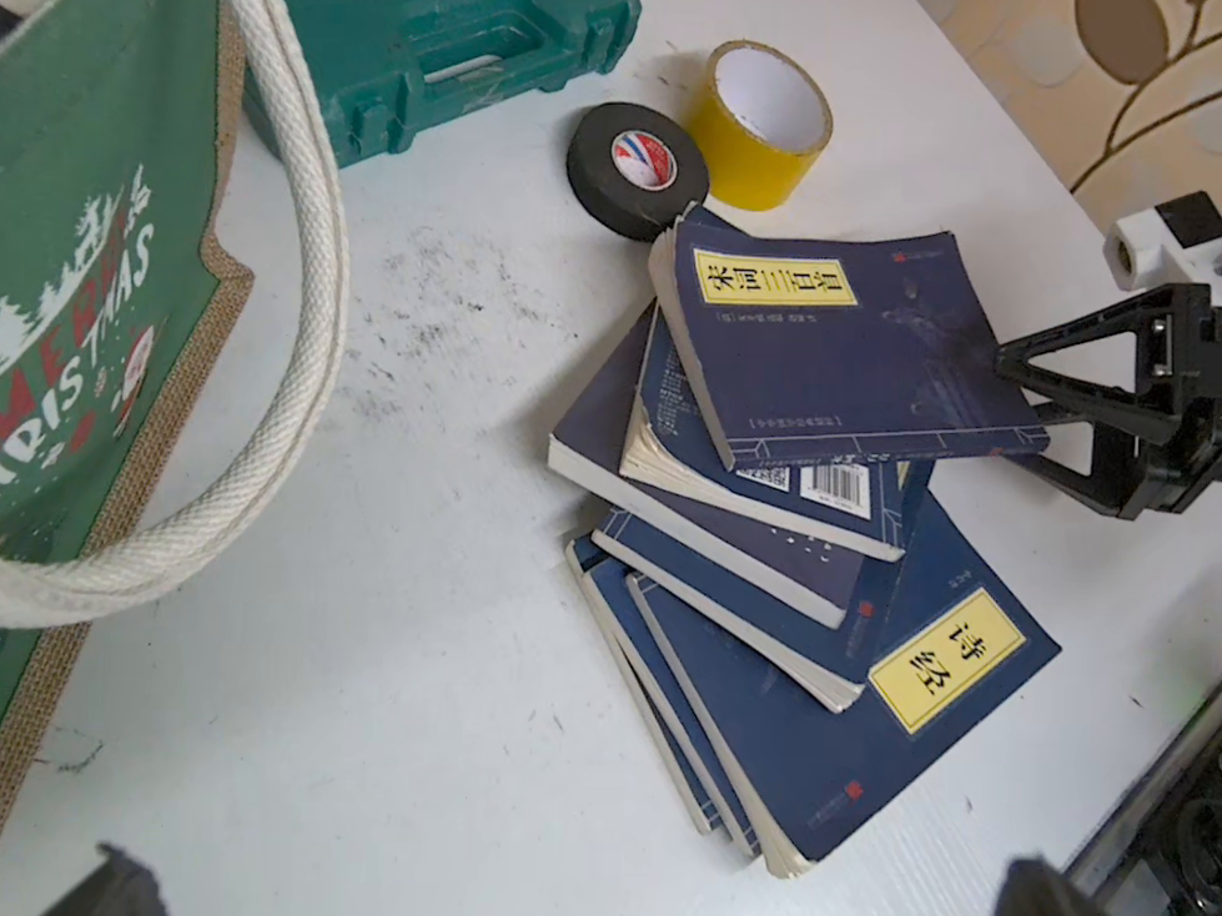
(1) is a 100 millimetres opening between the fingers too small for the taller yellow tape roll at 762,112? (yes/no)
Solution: No
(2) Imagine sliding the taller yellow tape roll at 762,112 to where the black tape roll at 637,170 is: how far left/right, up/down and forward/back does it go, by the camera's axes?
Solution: Left by 79 millimetres, down by 41 millimetres, back by 25 millimetres
